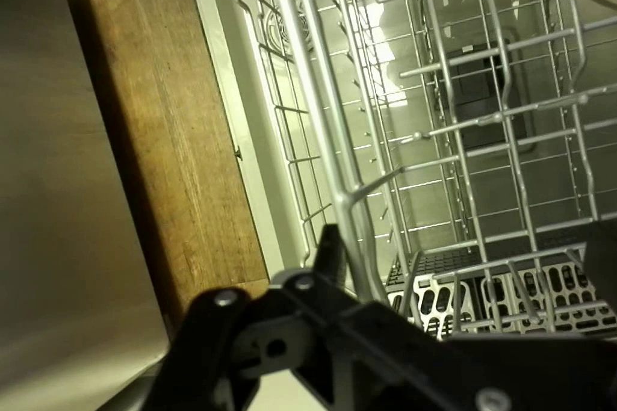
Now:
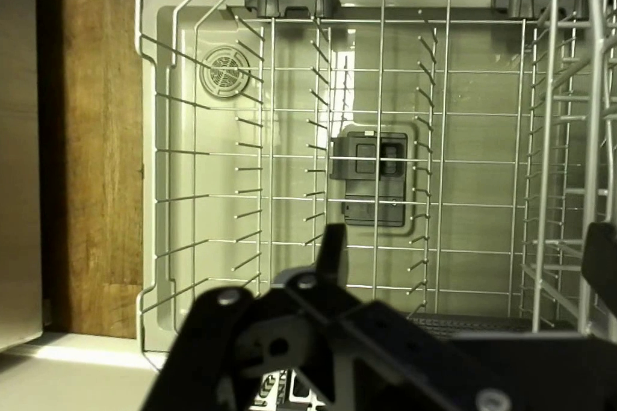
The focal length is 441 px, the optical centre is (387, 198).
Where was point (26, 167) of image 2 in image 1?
[111, 187]
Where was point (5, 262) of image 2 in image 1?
[120, 286]
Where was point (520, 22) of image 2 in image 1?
out of view
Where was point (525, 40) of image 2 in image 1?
out of view
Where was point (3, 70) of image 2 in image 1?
[64, 91]
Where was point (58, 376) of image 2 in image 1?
hidden
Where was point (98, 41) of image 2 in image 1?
[141, 44]
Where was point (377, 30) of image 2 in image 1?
out of view
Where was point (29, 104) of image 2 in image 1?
[96, 123]
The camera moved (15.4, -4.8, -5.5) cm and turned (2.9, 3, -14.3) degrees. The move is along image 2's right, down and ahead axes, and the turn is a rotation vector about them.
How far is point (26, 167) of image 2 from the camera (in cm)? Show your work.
Same point in image 1: (111, 187)
Lens distortion: small
With the camera's turn undone = (111, 187) rotated by (-2.9, -3, 14.3) degrees = (88, 136)
Parallax in x = 88 - 26 = 62 px
Pixels from centre = 88 - 387 = -299 px
Depth = (focal length * move right - pixels from centre * move ahead) / parallax = (441 * 15.4 - (-299) * (-5.5)) / 62 = (6791.4 - 1644.5) / 62 = 5146.9 / 62 = 83.0 cm
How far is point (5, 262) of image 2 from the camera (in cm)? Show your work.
Same point in image 1: (120, 286)
Lens distortion: small
With the camera's turn undone = (120, 286) rotated by (-2.9, -3, 14.3) degrees = (68, 238)
Parallax in x = 68 - 5 = 63 px
Pixels from centre = 68 - 387 = -319 px
Depth = (focal length * move right - pixels from centre * move ahead) / parallax = (441 * 15.4 - (-319) * (-5.5)) / 63 = (6791.4 - 1754.5) / 63 = 5036.9 / 63 = 80.0 cm
